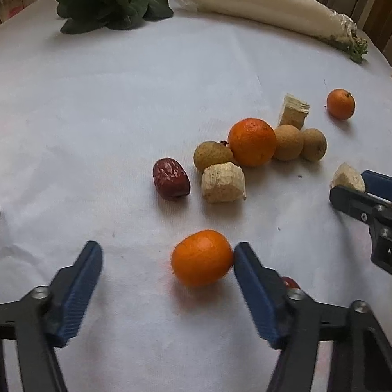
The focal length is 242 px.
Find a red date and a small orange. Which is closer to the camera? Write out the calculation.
Red date: pixel (170, 178), depth ≈ 14.0 cm
Small orange: pixel (202, 263), depth ≈ 10.7 cm
Depths: 10.7 < 14.0
Answer: small orange
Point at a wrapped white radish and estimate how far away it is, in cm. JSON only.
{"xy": [260, 7], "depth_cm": 26.1}
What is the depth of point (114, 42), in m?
0.243
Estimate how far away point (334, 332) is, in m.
0.058
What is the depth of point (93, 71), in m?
0.215
